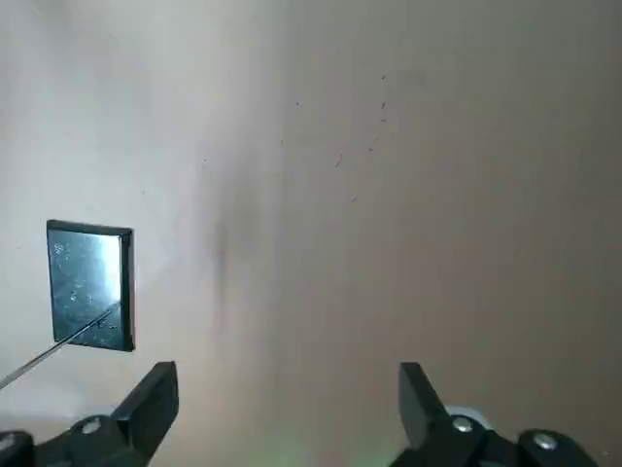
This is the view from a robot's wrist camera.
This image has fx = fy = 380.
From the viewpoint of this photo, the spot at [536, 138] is 513 mm away.
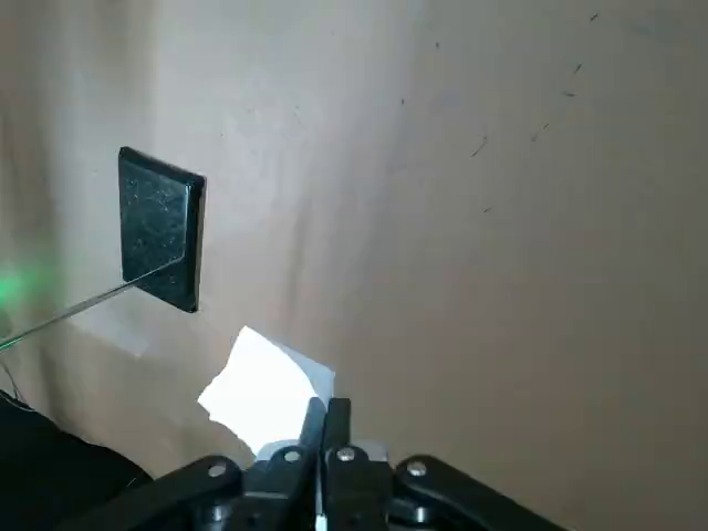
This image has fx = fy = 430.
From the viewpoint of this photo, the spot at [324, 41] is 416 mm away.
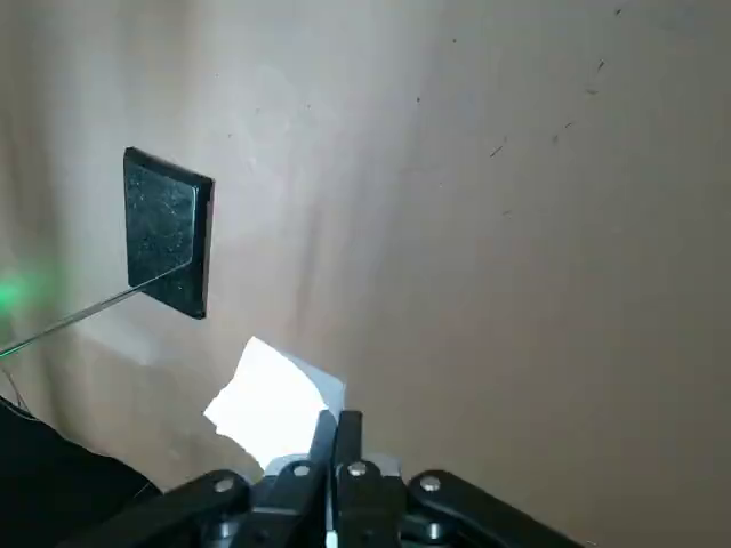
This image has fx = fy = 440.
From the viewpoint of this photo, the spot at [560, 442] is 479 mm away.
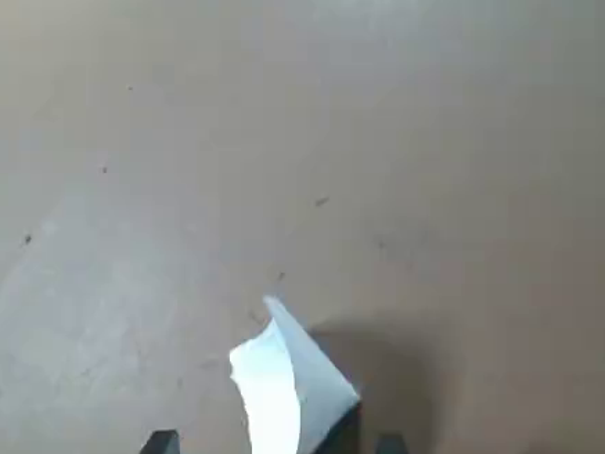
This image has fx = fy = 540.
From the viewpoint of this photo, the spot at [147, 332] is 236 mm away.
